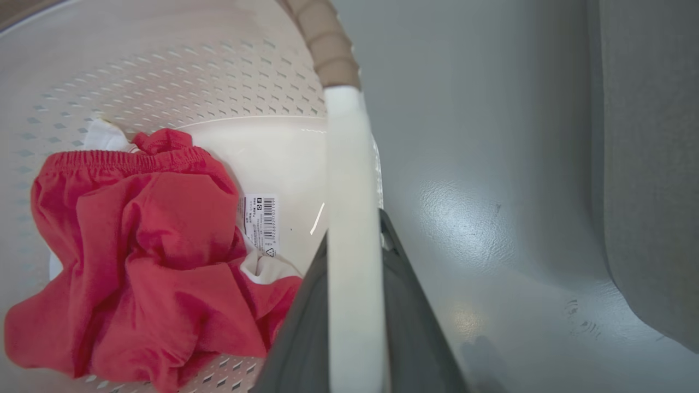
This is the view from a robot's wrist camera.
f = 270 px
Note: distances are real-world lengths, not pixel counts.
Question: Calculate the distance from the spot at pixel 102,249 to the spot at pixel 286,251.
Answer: 10.9 cm

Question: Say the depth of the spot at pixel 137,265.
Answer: 14.1 cm

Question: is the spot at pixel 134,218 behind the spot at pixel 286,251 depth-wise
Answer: No

